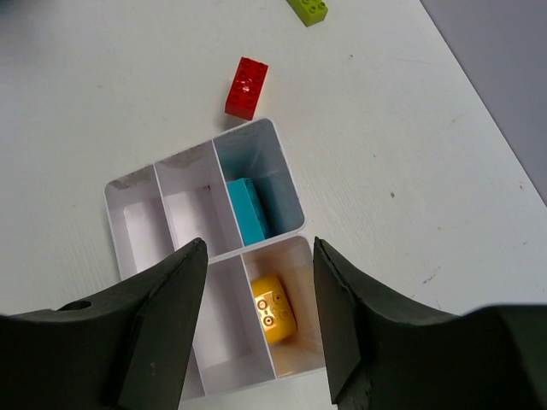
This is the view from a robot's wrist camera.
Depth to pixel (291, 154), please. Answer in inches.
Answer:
16.2 in.
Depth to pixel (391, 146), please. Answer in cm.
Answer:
44.4 cm.
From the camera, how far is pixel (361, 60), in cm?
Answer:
47.2 cm.
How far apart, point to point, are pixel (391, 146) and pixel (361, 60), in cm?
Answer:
13.5 cm.
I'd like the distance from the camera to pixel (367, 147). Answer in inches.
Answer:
17.2 in.
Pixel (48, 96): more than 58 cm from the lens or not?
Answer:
Nope.
